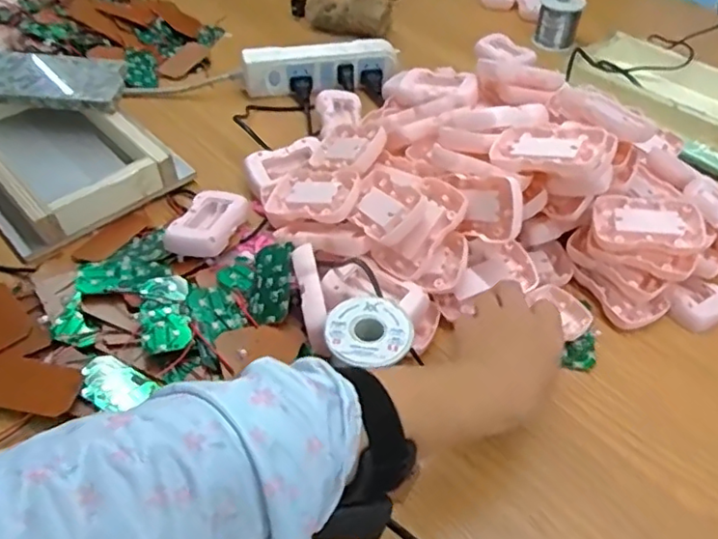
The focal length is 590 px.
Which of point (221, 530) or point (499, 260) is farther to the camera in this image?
point (499, 260)

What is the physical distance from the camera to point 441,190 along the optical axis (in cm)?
50.6

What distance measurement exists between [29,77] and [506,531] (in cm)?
65.2

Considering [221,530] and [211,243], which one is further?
[211,243]

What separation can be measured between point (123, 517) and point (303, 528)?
3.22 inches

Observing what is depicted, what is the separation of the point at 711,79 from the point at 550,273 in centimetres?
41.6

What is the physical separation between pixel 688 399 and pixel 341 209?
32.3cm

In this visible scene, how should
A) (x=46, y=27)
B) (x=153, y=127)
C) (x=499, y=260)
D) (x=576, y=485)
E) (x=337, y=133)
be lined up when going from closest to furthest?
1. (x=576, y=485)
2. (x=499, y=260)
3. (x=337, y=133)
4. (x=153, y=127)
5. (x=46, y=27)

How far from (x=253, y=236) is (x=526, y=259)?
25.2cm

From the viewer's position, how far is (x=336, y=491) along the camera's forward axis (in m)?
0.28

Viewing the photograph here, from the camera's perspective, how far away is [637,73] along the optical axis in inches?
30.31

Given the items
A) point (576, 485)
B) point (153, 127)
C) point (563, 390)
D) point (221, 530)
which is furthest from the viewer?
point (153, 127)

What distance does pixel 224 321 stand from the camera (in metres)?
0.48

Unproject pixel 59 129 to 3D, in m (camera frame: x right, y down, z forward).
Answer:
(-0.341, -0.159, 0.692)

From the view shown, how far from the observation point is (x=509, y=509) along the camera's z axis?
401 millimetres

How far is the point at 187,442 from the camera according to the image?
242 mm

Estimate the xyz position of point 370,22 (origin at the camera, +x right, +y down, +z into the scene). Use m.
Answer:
(0.016, -0.352, 0.850)

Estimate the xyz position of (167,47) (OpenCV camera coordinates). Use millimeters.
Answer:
(-259, -301, 818)

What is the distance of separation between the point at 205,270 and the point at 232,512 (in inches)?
12.22

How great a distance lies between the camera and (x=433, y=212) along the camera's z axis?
0.49 m

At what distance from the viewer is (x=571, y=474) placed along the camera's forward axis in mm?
406

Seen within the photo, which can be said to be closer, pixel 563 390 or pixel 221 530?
pixel 221 530

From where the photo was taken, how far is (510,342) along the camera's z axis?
1.270ft
